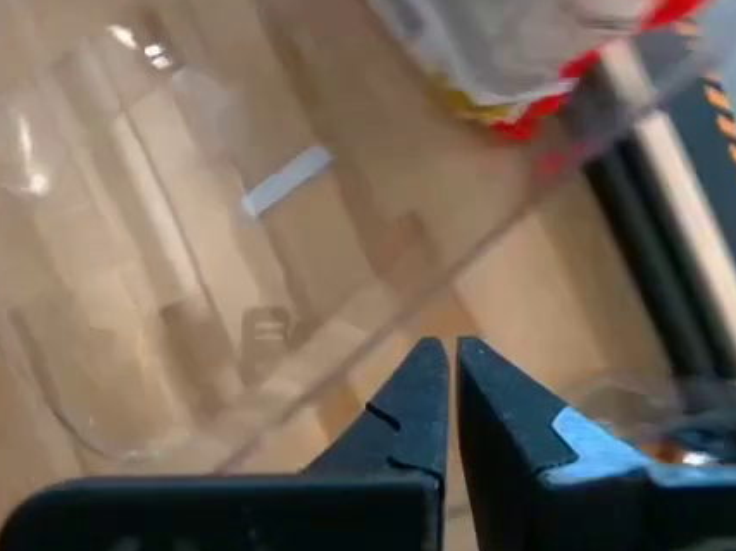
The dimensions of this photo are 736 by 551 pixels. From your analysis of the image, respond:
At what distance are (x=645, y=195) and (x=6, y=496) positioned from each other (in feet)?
0.91

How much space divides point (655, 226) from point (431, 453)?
0.654 ft

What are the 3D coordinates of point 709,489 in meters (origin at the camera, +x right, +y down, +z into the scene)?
(0.021, 0.013, 0.034)

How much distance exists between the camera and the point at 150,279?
224 mm

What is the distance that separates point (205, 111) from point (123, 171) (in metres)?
0.04

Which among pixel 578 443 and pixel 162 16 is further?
pixel 162 16

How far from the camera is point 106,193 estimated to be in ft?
0.74

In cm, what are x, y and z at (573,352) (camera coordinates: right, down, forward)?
(8.5, 3.2, 22.8)

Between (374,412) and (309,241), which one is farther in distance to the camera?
(309,241)

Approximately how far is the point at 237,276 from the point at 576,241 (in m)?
0.14

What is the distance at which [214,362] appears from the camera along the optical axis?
22.4cm

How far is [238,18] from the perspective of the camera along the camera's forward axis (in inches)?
8.98

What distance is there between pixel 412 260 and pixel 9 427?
167 millimetres

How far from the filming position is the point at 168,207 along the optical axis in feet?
0.74

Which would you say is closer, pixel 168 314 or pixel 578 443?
pixel 578 443

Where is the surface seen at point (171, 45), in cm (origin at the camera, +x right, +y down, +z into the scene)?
(-7.9, -9.3, 22.7)

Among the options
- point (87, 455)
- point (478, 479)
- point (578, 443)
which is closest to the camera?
point (578, 443)

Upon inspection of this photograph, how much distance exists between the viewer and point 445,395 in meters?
0.08

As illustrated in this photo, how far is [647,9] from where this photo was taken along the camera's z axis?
165mm

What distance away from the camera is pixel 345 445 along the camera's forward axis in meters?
0.07

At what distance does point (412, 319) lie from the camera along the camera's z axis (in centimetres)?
22.7

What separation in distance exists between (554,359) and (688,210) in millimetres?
81

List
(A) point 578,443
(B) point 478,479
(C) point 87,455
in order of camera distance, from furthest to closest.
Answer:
(C) point 87,455 > (B) point 478,479 > (A) point 578,443
